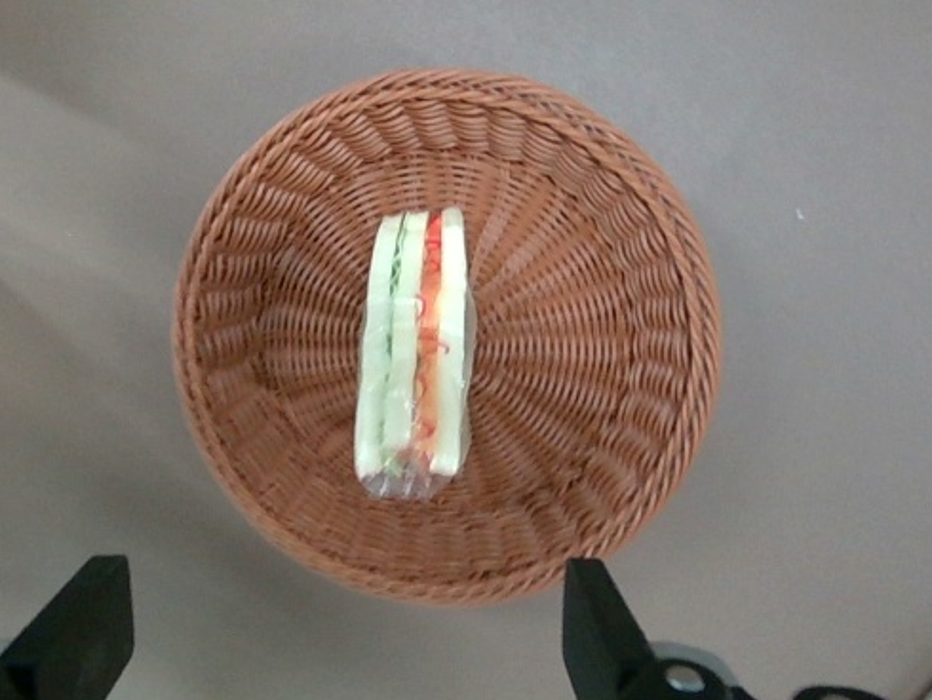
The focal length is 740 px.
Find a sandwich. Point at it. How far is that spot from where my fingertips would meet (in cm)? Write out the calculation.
Where the fingertips would meet: pixel (353, 567), depth ≈ 16.3 cm
Sandwich: pixel (417, 350), depth ≈ 35.4 cm
Forward = object depth − fingertip depth = 35.4 − 16.3 = 19.1 cm
Right of the fingertips ≈ 1.6 cm
Down from the fingertips ≈ -4.3 cm
Distance = √(forward² + right² + down²) = √(19.1² + 1.6² + (-4.3)²) = 19.6 cm
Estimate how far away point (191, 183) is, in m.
0.444
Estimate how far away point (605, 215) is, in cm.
40.2
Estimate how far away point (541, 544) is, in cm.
42.3
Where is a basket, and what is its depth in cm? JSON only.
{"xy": [613, 343], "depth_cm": 42.5}
